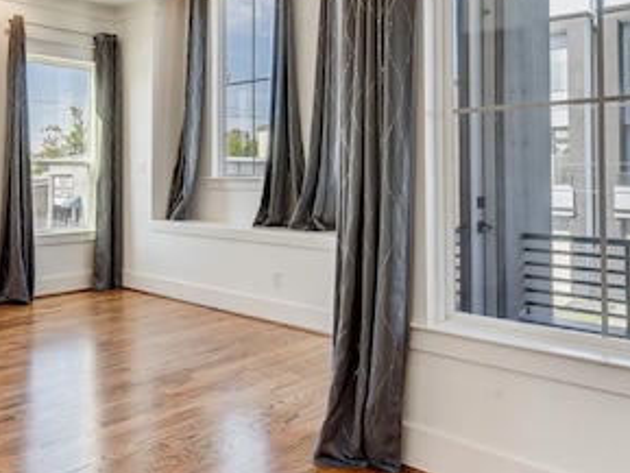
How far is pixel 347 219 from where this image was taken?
260cm

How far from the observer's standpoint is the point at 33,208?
17.5 ft

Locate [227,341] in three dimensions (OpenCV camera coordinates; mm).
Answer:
(-607, 690, 4368)

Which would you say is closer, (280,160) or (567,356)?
(567,356)

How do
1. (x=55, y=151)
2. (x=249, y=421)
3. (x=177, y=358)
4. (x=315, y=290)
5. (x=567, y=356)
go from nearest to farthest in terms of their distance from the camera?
(x=567, y=356) < (x=249, y=421) < (x=177, y=358) < (x=315, y=290) < (x=55, y=151)

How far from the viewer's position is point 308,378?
3.67 metres

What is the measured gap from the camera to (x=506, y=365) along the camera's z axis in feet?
7.84

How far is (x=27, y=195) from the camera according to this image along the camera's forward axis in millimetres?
5053

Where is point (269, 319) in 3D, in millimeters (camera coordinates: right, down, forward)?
(-374, 608, 4937)

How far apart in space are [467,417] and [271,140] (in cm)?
300

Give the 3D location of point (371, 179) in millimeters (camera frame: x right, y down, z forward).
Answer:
(198, -222, 2511)

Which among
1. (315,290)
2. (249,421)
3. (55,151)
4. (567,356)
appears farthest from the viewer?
(55,151)

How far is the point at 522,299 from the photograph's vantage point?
2.62 meters

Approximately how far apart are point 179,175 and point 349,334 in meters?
3.48

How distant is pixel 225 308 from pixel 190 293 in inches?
16.7

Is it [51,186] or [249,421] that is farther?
[51,186]

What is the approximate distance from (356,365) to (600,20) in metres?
1.52

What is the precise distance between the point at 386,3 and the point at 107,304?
12.5ft

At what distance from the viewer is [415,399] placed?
2606mm

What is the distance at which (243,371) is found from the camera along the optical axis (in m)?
3.73

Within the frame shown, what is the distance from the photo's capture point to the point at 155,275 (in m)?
5.76

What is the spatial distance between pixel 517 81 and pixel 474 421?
1.25 metres
